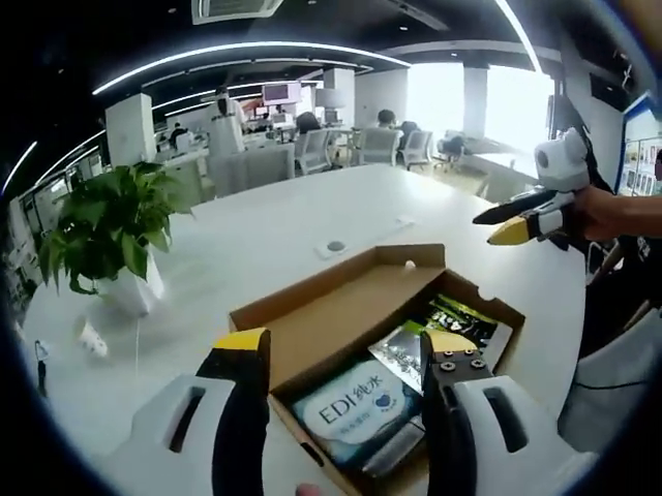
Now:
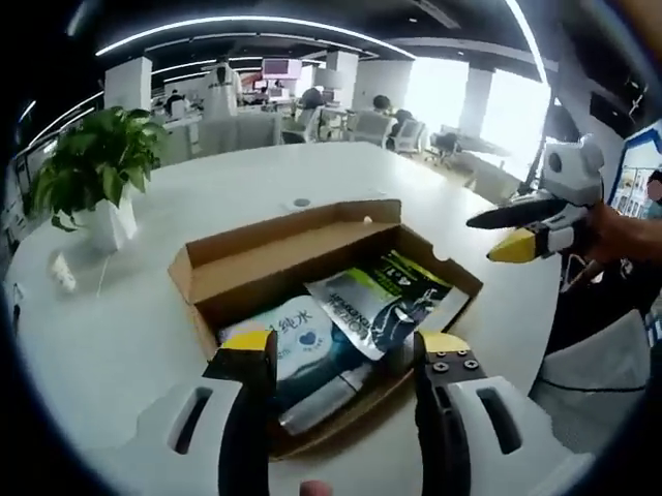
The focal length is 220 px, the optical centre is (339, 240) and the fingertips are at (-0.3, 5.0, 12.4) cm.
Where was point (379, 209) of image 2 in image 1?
[422, 253]
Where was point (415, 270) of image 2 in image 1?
[463, 312]
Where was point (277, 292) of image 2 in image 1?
[344, 361]
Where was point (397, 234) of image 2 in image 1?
[444, 279]
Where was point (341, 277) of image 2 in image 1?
[400, 333]
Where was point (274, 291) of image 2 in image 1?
[341, 361]
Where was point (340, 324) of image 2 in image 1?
[409, 381]
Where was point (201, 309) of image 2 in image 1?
[275, 392]
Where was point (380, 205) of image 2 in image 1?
[422, 249]
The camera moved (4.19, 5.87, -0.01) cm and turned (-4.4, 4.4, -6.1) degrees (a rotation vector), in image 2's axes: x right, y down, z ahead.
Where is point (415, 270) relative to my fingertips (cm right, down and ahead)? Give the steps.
Same point in image 1: (463, 312)
Lens distortion: too large to triangulate
Depth by eye ≈ 28.9 cm
Right of the camera ≈ 10.4 cm
Down from the camera ≈ 4.2 cm
Offset = (right, down, depth) - fingertips = (10.4, 4.2, 28.9) - (-0.3, 5.0, 12.4) = (10.7, -0.8, 16.5) cm
Would closing now pinch that exact spot? no
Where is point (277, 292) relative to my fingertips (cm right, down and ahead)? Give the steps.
Same point in image 1: (344, 361)
Lens distortion: too large to triangulate
Depth by eye ≈ 22.5 cm
Right of the camera ≈ -6.7 cm
Down from the camera ≈ 5.7 cm
Offset = (right, down, depth) - fingertips = (-6.7, 5.7, 22.5) - (-0.3, 5.0, 12.4) = (-6.4, 0.7, 10.1) cm
Would closing now pinch that exact spot? no
